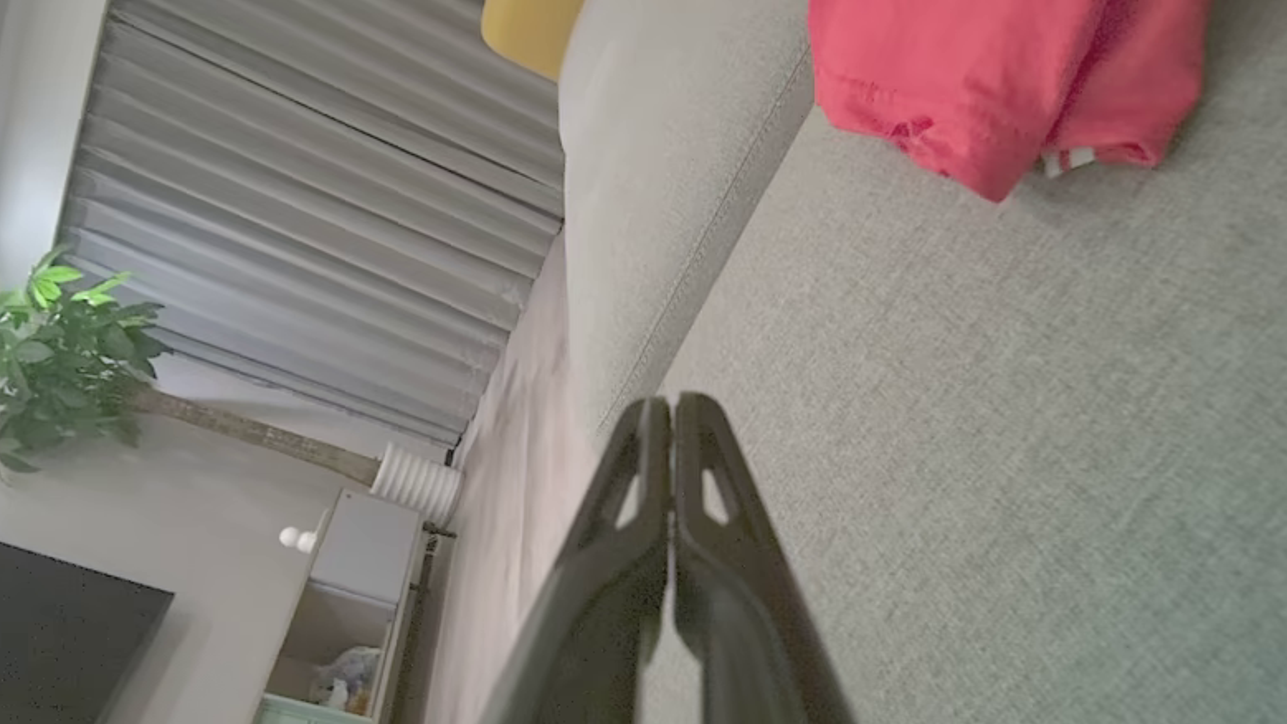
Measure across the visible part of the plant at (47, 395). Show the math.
Real size: about 79.2 cm
Endpoints: (24, 472), (84, 273)
Size in the image = sqrt((84 - 24)^2 + (472 - 273)^2) = 208 px
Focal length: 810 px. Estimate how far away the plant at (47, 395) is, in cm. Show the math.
Depth = focal length * real size / size in the image = 810 * 79.2 / 208 = 308.4 cm
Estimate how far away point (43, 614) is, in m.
2.424
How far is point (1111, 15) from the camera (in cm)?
17.5
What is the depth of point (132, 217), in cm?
364.5
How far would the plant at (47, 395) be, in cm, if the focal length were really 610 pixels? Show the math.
Depth = focal length * real size / size in the image = 610 * 79.2 / 208 = 232.3 cm
